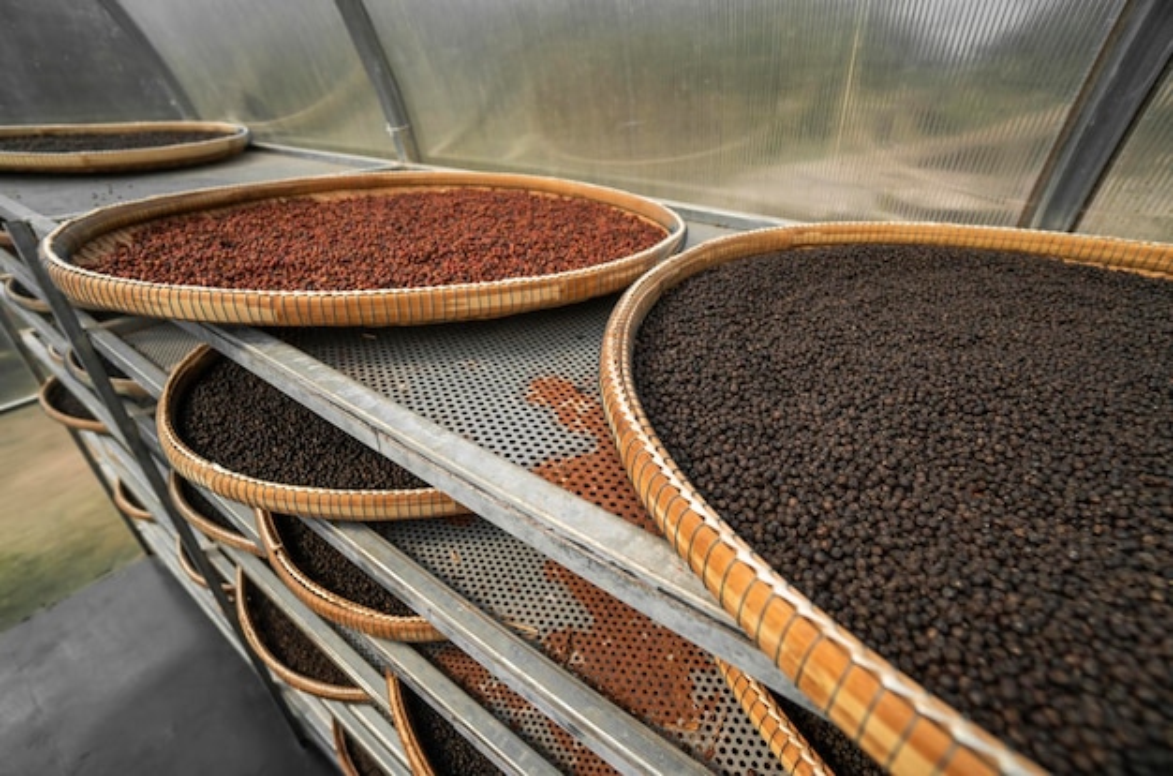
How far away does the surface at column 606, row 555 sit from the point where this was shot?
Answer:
0.476 m
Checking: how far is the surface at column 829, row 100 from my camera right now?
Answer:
0.987 m
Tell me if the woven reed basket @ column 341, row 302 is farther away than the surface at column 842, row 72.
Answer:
no
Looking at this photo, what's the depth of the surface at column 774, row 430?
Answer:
0.537 m
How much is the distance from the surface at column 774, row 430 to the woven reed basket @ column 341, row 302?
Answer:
0.470 m
